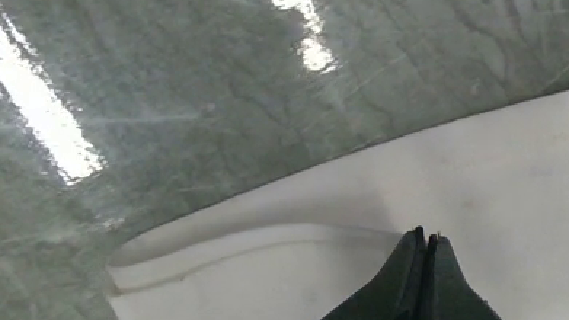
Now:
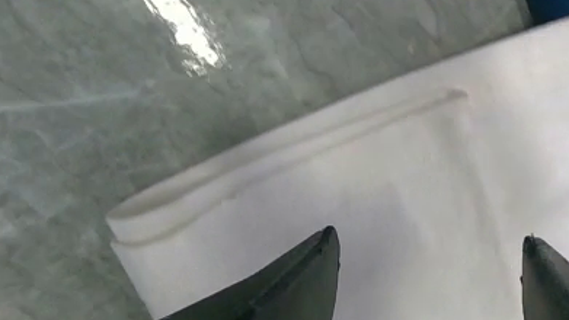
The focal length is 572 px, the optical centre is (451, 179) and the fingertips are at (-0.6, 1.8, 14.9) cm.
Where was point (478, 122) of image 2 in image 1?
[539, 175]
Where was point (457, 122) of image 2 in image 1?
[517, 173]
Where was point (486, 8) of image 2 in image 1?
[560, 51]
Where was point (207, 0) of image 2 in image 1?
[272, 31]
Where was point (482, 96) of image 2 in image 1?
[546, 147]
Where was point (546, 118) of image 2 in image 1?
out of view
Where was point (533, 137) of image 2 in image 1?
out of view
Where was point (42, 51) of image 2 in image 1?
[117, 71]
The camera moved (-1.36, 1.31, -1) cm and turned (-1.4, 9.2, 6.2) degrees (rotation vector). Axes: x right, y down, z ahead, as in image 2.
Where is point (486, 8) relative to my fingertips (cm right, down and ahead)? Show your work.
Match in image 1: (560, 51)
Lens distortion: small
Without the rotation = (560, 51) rotated by (1.4, -9.2, -6.2) degrees = (452, 32)
Shift in x = 452 - 486 = -34 px
Pixels from centre = 452 - 451 = 1 px
Depth = (focal length · move right - pixels from centre · move ahead) / shift = (572 · (-1.36) - 1 · (-1)) / (-34) = (-777.92 - (-1)) / (-34) = -776.92 / (-34) = 22.9 cm
Right of the camera = (x - centre x) · depth / focal length = (486 - 451) · 22.9 / 572 = 1.4 cm
Down from the camera = (y - centre y) · depth / focal length = (8 - 179) · 22.9 / 572 = -6.8 cm
Offset = (right, down, depth) - fingertips = (1.4, -6.8, 22.9) - (-0.6, 1.8, 14.9) = (2.0, -8.6, 8.0) cm
Would closing now pinch that exact spot? no
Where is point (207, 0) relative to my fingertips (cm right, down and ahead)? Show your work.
Match in image 1: (272, 31)
Lens distortion: small
Without the rotation = (272, 31) rotated by (1.4, -9.2, -6.2) degrees = (146, 32)
Shift in x = 146 - 207 = -61 px
Pixels from centre = 146 - 451 = -305 px
Depth = (focal length · move right - pixels from centre · move ahead) / shift = (572 · (-1.36) - (-305) · (-1)) / (-61) = (-777.92 - 305) / (-61) = -1082.92 / (-61) = 17.8 cm
Right of the camera = (x - centre x) · depth / focal length = (207 - 451) · 17.8 / 572 = -7.6 cm
Down from the camera = (y - centre y) · depth / focal length = (0 - 179) · 17.8 / 572 = -5.6 cm
Offset = (right, down, depth) - fingertips = (-7.6, -5.6, 17.8) - (-0.6, 1.8, 14.9) = (-7.0, -7.4, 2.9) cm
Would closing now pinch that exact spot? no
